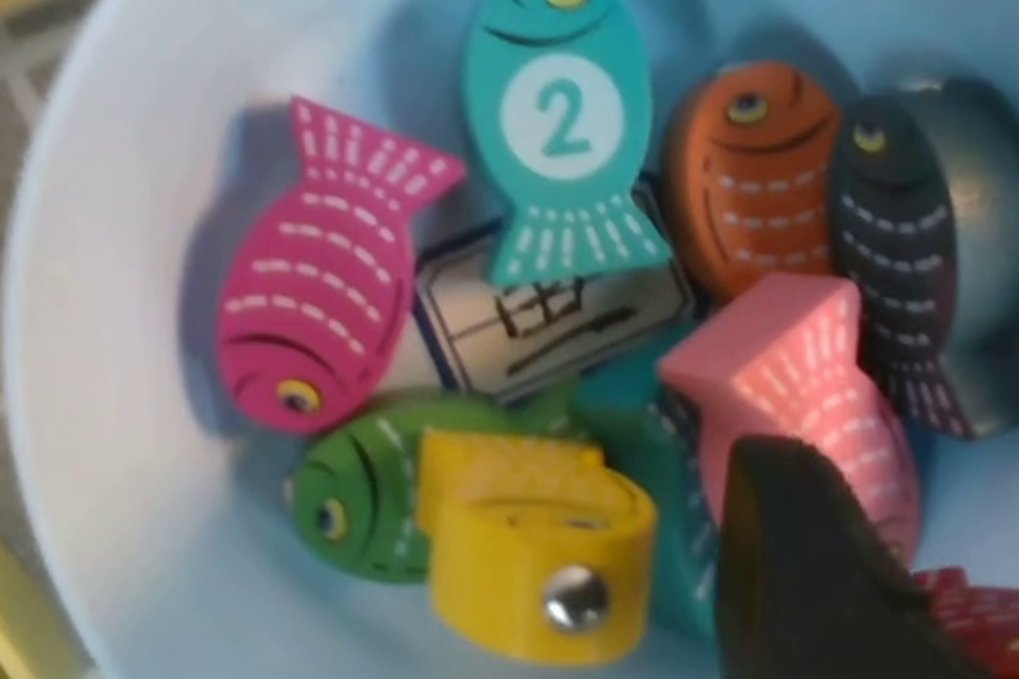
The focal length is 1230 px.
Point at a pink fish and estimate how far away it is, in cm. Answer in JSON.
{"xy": [322, 271], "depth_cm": 15.0}
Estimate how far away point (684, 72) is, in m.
0.17
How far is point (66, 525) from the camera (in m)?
0.12
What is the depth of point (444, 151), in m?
0.16
